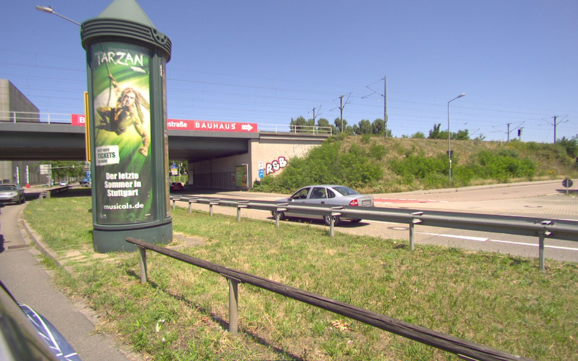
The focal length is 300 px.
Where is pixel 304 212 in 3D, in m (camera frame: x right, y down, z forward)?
(0.58, 0.92, 8.55)

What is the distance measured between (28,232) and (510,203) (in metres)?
22.9

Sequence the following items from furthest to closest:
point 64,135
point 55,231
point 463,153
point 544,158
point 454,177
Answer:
point 544,158 > point 463,153 > point 454,177 > point 64,135 > point 55,231

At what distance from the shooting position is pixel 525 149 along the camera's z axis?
50.1m

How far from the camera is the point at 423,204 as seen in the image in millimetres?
18837

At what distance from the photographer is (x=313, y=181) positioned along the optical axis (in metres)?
30.4

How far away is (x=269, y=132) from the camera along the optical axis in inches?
1436

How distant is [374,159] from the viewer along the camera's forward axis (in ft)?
108

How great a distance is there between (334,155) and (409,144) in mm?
15568

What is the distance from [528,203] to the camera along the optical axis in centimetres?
1717

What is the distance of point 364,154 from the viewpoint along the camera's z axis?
3418cm

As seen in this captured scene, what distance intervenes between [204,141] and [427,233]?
2971cm

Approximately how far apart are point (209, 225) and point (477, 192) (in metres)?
25.7

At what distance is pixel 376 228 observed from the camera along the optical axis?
979 centimetres

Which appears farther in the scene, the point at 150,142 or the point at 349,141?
the point at 349,141

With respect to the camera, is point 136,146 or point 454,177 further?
point 454,177

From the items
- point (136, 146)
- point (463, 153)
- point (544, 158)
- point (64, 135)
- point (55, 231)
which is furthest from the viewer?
point (544, 158)

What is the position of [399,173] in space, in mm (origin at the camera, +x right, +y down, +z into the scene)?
(12012, -655, 31531)

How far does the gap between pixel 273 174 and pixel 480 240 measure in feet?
95.8

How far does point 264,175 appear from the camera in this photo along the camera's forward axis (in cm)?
3517

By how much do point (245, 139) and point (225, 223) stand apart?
25493 mm

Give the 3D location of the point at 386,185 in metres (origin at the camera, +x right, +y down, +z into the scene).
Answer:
(9.75, 0.58, 28.56)

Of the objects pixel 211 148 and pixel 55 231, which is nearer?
pixel 55 231
